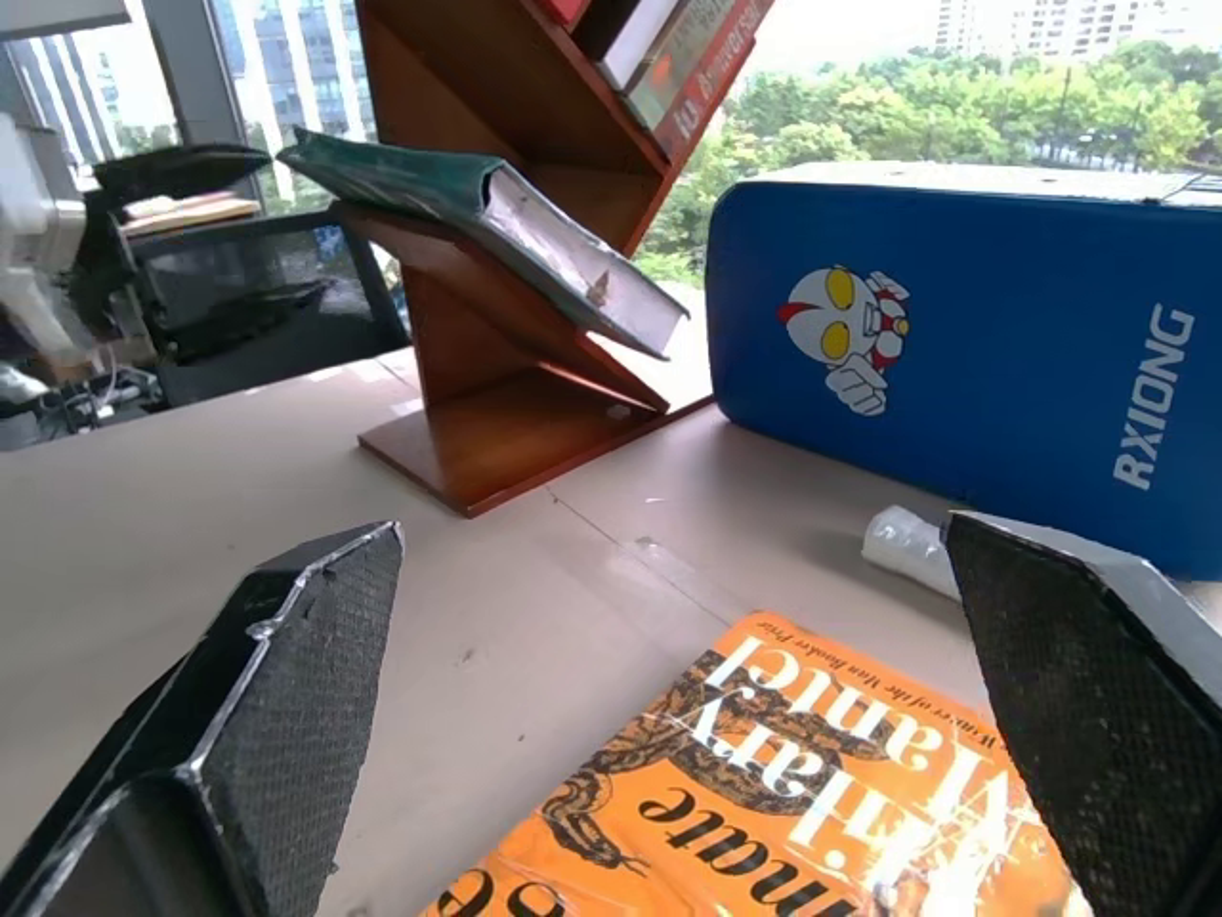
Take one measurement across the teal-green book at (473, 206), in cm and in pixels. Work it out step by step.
Physical size ~ 18.7 cm
Opposite edges: (353, 142), (681, 318)
Size in pixels = sqrt((681 - 353)**2 + (318 - 142)**2) = 372 px
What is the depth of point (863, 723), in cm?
25.6
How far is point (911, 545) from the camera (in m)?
0.332
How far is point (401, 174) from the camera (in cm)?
34.2
